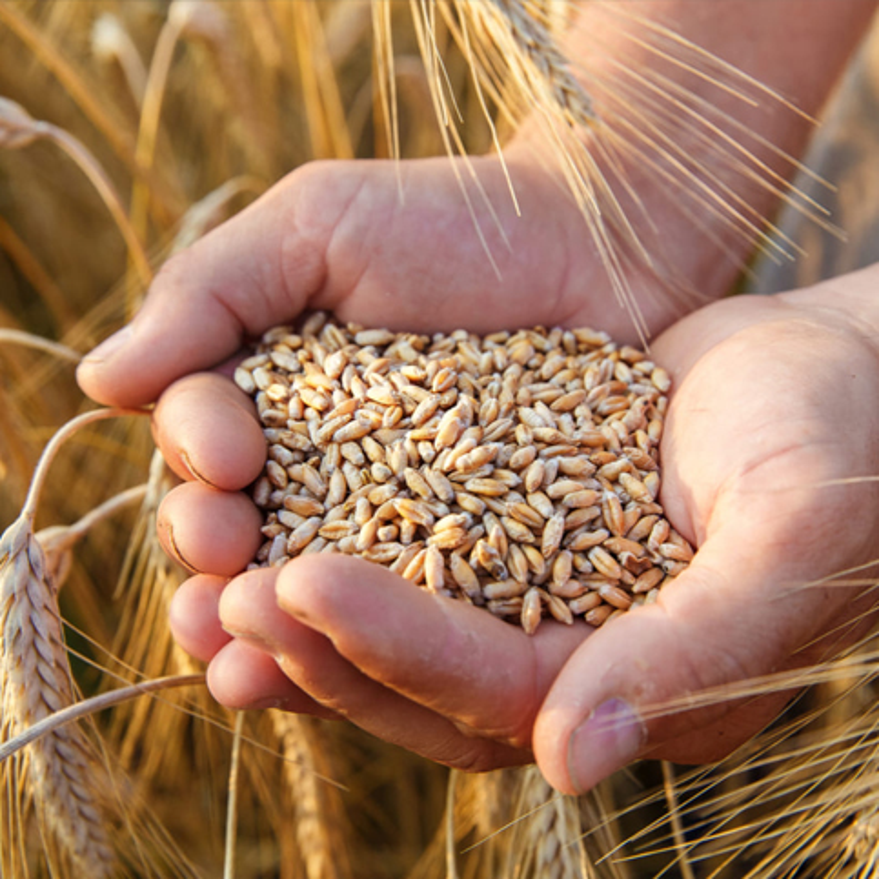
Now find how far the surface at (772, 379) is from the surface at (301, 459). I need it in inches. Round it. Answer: 4 in
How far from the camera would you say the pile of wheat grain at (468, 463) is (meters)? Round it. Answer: 0.25 m
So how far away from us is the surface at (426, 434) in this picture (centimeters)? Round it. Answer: 26 cm
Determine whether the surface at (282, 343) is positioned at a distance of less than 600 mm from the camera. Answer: Yes
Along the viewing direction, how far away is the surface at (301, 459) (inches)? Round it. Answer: 10 in
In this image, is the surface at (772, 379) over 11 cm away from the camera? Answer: Yes
